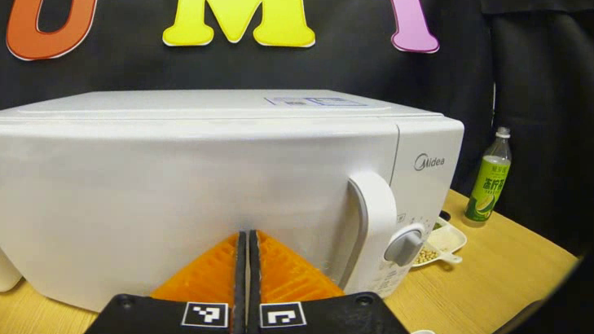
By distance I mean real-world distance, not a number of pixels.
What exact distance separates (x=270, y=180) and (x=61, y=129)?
118 millimetres

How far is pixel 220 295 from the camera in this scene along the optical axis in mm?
90

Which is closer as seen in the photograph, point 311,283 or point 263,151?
point 311,283

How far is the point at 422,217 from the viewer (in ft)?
0.633

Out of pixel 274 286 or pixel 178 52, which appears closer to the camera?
pixel 274 286

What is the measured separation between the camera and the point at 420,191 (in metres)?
0.179

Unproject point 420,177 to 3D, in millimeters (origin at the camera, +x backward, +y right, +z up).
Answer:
(-172, 88, -11)

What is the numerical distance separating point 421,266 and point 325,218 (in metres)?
0.272

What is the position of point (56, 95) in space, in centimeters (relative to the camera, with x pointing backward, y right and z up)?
(-36.6, -51.9, 15.2)

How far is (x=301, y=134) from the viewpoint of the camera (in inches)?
5.17

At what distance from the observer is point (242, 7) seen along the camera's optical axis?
17.71 inches

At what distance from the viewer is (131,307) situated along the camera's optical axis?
0.064m

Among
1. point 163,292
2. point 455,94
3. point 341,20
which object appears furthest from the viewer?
point 455,94

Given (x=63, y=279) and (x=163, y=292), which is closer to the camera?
(x=163, y=292)

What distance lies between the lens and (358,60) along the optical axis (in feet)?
1.801

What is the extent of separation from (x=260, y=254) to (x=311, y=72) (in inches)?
19.65

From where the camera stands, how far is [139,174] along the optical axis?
11.4 cm

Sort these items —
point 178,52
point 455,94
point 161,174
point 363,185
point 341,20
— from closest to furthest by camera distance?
point 161,174
point 363,185
point 178,52
point 341,20
point 455,94

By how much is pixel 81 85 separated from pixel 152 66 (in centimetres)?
17.7

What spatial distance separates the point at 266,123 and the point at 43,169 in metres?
0.133

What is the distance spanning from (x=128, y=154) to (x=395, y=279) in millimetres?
271

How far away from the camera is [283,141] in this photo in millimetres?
129

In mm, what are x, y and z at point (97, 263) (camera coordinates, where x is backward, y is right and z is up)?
(-129, -129, -85)
